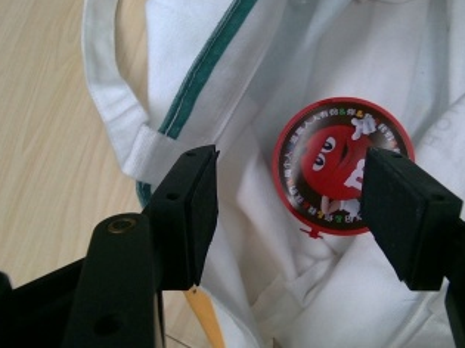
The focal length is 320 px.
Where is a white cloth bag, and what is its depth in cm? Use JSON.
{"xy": [462, 59], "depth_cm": 19.7}
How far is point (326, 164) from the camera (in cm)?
14.6
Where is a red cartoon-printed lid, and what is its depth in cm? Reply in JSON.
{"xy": [343, 124], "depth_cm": 14.8}
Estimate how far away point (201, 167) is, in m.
0.094
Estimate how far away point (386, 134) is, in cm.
14.5
